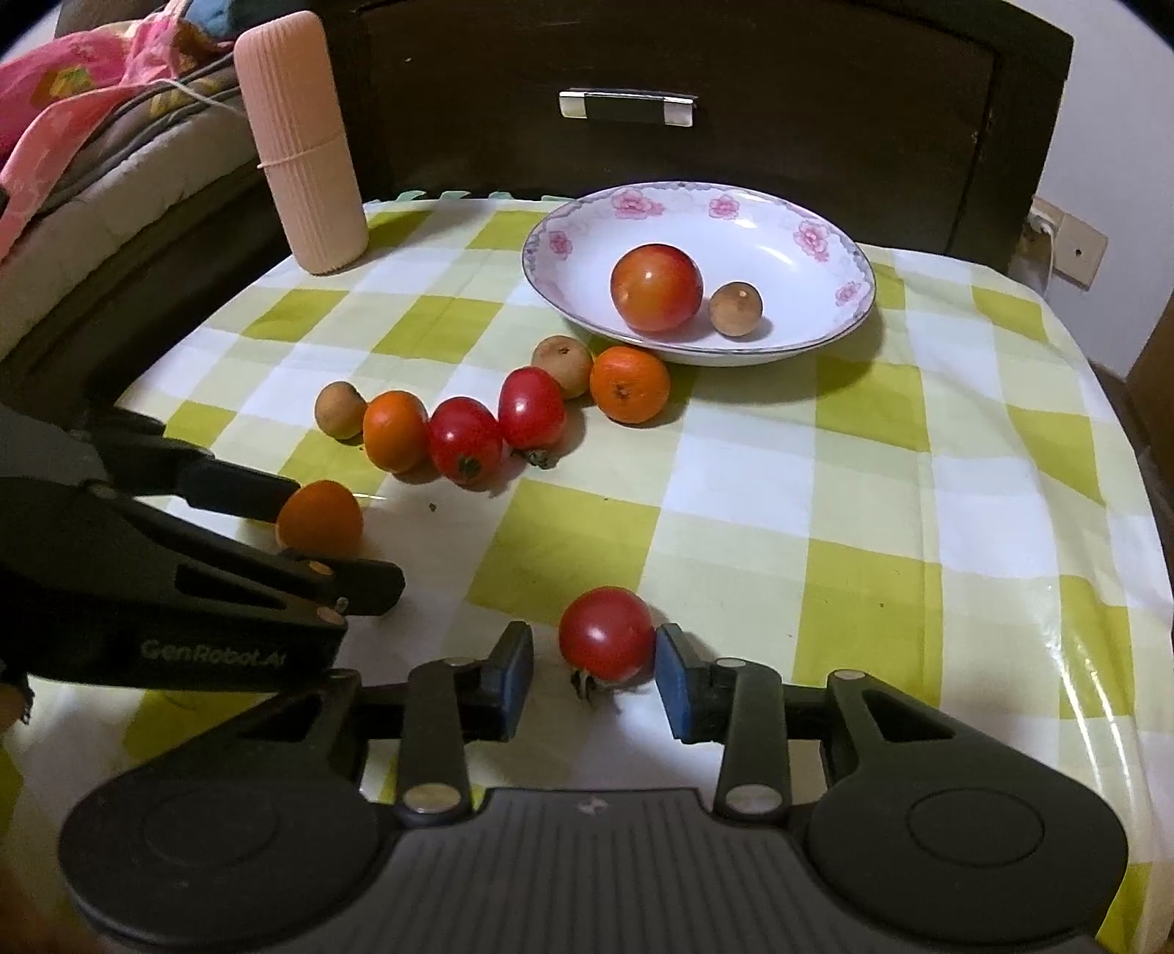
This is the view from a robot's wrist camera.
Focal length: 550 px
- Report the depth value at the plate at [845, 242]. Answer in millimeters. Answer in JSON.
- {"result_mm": 261}
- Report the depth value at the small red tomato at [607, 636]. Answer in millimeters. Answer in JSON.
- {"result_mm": 139}
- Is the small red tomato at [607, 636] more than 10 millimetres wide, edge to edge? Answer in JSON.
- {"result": true}
